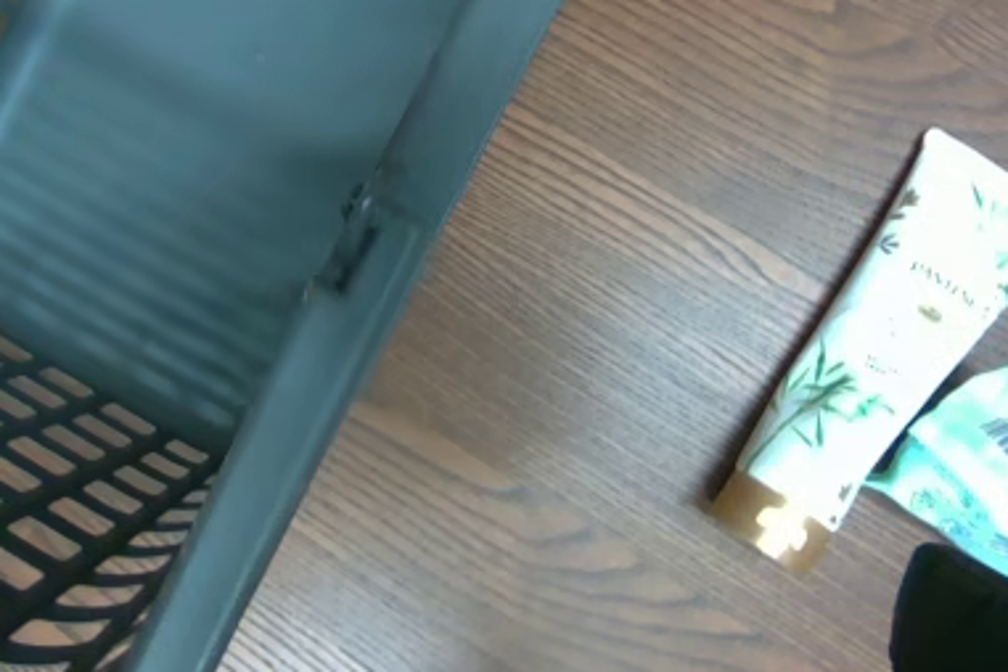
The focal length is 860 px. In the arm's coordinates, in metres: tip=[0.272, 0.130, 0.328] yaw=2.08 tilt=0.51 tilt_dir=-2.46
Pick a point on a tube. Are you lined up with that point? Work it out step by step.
Tube: at (972, 231)
Spot straight below the gripper: (489, 389)
Gap right in the image ≈ 0.221 m
Gap up in the image ≈ 0.077 m
Image right, in the arm's axes = (cos(yaw), sin(yaw)) = (cos(2.08), sin(2.08)) = (-0.487, 0.873)
Image up, in the arm's axes = (-sin(yaw), cos(yaw)) = (-0.873, -0.487)
Move = gap right · image right + gap up · image up = 0.221 · (-0.487, 0.873) + 0.077 · (-0.873, -0.487) = (-0.175, 0.155) m
Target = tip + move = (0.272, 0.130) + (-0.175, 0.155) = (0.097, 0.285) m
Length of the move = √((-0.175)² + 0.155²) = 0.234 m
Lined up (within 0.02 m)? 0.234 ≥ 0.02, so no
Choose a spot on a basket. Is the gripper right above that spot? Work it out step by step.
Basket: at (48, 72)
Spot straight below the gripper: (489, 389)
Gap right in the image ≈ -0.239 m
Gap up in the image ≈ 0.167 m
Image right, in the arm's axes = (cos(yaw), sin(yaw)) = (cos(2.08), sin(2.08)) = (-0.487, 0.873)
Image up, in the arm's axes = (-sin(yaw), cos(yaw)) = (-0.873, -0.487)
Move = gap right · image right + gap up · image up = -0.239 · (-0.487, 0.873) + 0.167 · (-0.873, -0.487) = (-0.029, -0.290) m
Target = tip + move = (0.272, 0.130) + (-0.029, -0.290) = (0.243, -0.160) m
Length of the move = √((-0.029)² + (-0.290)²) = 0.291 m
Lined up (within 0.02 m)? 0.291 ≥ 0.02, so no
